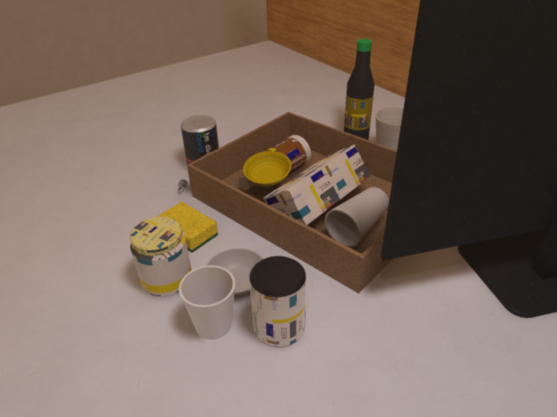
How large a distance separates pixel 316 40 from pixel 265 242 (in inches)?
36.68

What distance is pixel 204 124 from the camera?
0.94 meters

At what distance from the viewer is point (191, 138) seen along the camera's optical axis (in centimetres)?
92.9

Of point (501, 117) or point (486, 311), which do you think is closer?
point (501, 117)

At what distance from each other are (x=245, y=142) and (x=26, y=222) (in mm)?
460

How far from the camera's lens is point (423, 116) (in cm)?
50.9

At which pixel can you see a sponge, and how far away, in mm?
(192,225), 798 mm

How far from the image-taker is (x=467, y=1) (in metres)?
0.44

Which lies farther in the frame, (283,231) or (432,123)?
(283,231)

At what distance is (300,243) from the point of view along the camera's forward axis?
74.8 cm

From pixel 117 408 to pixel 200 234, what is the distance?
30.8 cm

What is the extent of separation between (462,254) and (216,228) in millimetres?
420

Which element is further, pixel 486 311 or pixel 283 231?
pixel 283 231

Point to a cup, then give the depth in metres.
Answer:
[209,292], 0.665 metres

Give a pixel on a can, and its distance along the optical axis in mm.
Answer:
(278, 301), 571 mm

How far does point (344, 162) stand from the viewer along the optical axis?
84.7cm

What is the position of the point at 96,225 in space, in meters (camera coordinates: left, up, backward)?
(0.345, -0.032, -0.856)

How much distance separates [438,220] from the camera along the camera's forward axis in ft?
2.02

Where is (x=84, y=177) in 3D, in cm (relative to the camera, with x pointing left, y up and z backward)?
(42.4, 6.8, -98.9)

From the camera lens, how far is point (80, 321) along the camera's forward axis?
67.5 centimetres
